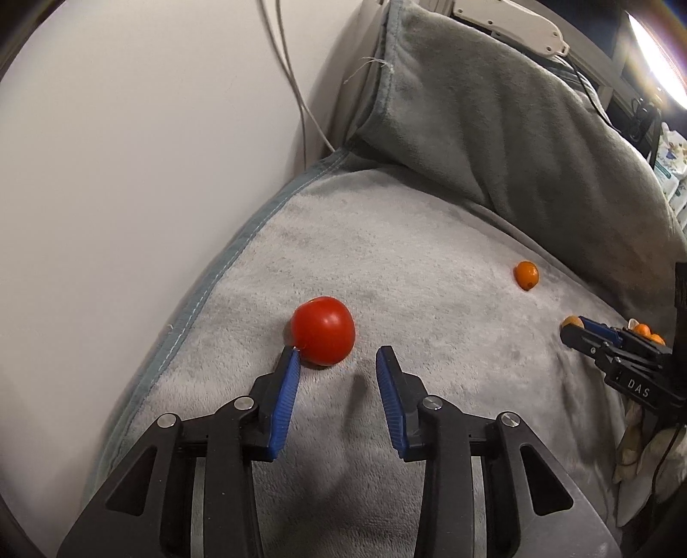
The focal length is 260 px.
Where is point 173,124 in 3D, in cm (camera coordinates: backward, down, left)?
(-7.7, -6.5, 6.7)

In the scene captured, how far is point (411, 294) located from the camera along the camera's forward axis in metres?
0.17

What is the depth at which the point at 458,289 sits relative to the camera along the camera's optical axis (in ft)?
0.59

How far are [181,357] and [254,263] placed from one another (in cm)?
7.1

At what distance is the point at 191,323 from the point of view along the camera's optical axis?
0.408ft

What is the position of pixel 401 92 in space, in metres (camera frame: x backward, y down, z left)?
(-0.176, -0.164, -0.054)

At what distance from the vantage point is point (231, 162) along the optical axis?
131mm

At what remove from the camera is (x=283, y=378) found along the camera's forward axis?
0.09 metres

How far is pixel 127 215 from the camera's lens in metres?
0.08

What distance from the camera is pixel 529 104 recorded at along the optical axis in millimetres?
156

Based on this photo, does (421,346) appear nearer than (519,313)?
Yes

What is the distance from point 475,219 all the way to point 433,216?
2.46 inches

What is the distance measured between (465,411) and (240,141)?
0.20 m

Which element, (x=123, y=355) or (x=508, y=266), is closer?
(x=123, y=355)

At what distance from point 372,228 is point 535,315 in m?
0.16

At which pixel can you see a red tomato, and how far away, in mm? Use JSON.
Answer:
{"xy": [323, 331], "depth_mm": 107}

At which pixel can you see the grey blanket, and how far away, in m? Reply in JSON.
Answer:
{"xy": [387, 258], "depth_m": 0.181}

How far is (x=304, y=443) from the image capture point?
99 millimetres
